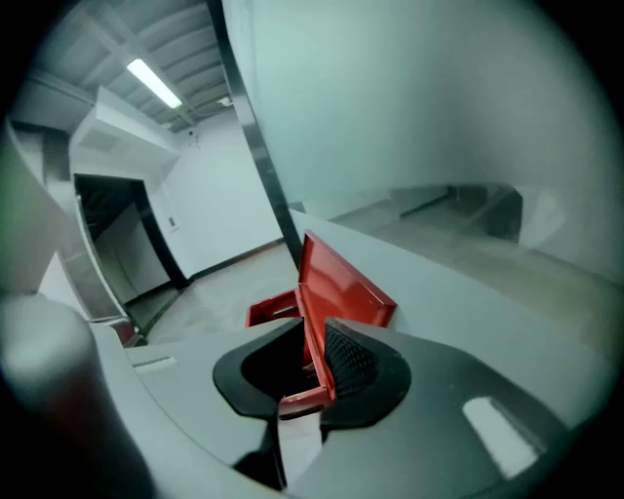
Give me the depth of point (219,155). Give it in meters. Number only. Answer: 2.384
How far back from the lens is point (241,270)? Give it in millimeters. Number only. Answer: 2599
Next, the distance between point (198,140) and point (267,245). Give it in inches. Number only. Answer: 107.1
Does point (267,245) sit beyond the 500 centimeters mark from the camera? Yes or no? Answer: No.
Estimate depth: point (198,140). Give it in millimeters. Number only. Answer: 2174
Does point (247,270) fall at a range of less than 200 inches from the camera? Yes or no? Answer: Yes.
